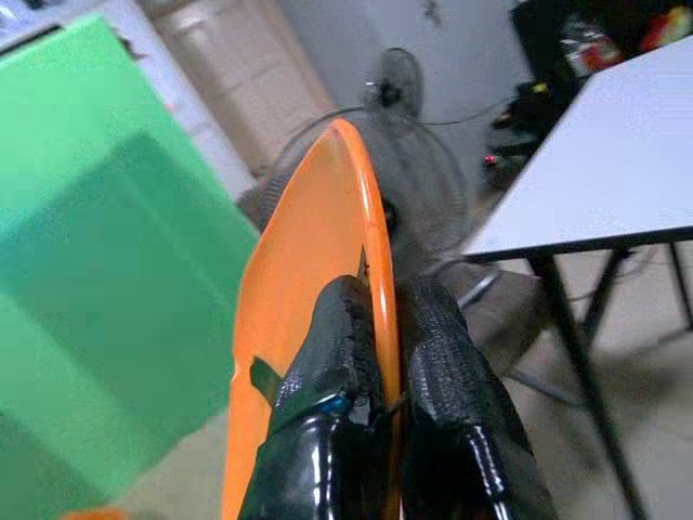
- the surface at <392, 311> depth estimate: 7.4 cm
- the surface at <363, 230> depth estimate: 8.8 cm
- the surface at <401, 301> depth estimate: 7.9 cm
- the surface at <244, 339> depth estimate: 24.6 cm
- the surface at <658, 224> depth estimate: 44.2 cm
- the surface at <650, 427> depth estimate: 87.9 cm
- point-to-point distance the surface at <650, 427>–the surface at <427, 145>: 72.7 cm
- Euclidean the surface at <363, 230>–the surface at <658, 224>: 47.3 cm
